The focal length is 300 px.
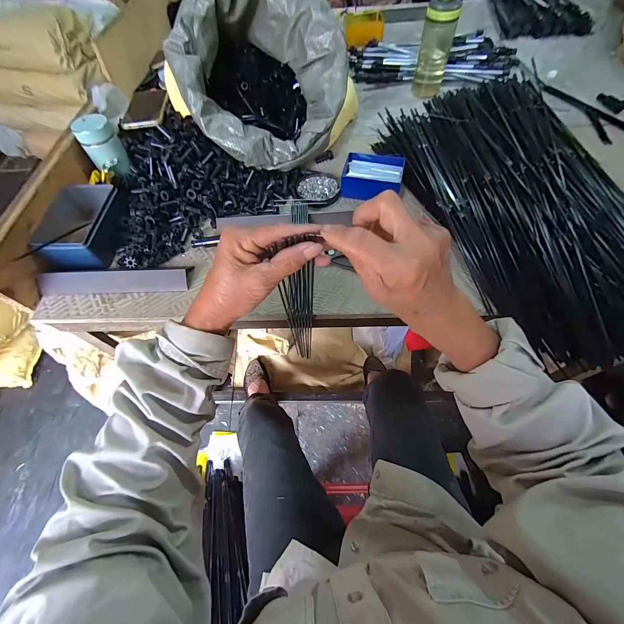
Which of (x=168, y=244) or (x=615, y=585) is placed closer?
(x=615, y=585)

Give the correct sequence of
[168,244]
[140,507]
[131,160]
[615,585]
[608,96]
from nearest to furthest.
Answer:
[615,585], [140,507], [168,244], [131,160], [608,96]

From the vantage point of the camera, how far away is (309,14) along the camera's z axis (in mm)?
521

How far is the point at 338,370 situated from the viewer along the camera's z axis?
115.0cm

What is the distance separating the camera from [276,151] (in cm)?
56.9

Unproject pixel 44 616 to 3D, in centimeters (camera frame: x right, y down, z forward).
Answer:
(-16.6, 18.9, 18.5)

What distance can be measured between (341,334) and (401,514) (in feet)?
2.535

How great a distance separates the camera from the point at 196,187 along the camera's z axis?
0.556 m

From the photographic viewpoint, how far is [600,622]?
6.87 inches

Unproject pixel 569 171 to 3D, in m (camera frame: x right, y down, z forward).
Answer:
(0.411, -0.224, 0.475)

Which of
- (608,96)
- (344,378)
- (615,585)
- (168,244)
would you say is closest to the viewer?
(615,585)

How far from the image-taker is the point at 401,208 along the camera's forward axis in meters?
0.204

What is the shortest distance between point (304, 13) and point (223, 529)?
123.8 centimetres

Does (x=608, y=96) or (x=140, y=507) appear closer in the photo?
(x=140, y=507)

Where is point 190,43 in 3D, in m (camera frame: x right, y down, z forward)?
(-0.217, -0.479, 0.531)

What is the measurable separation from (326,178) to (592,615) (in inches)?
24.92

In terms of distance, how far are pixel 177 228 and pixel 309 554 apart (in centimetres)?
54.4

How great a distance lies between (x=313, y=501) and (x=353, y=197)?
55.1 cm

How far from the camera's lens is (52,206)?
1.695ft

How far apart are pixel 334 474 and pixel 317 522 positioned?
2.003 feet

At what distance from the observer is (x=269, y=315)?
45.8 cm

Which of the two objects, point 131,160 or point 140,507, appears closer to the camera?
point 140,507

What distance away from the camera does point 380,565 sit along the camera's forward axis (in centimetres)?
27.5
